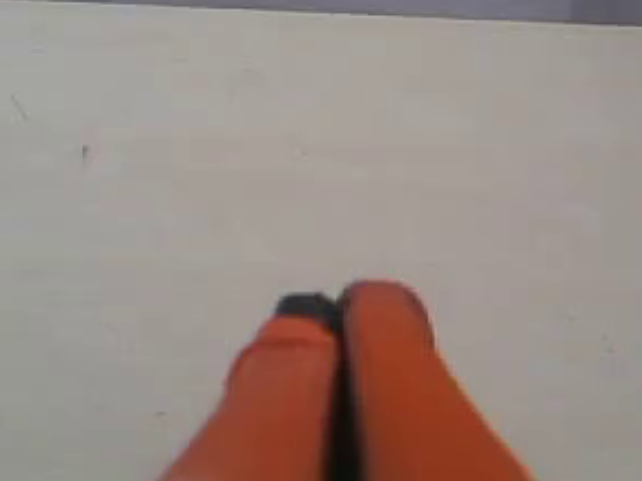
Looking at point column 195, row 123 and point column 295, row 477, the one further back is point column 195, row 123.
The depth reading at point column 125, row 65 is 62.0 cm.
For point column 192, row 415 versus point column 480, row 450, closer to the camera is point column 480, row 450.
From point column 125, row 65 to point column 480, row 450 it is 55.8 cm.
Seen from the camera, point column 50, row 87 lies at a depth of 59.4 cm.
